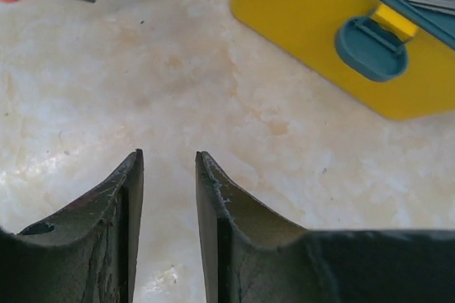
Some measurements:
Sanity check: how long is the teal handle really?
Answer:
approximately 4.9 cm
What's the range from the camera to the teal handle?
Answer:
approximately 23.2 cm
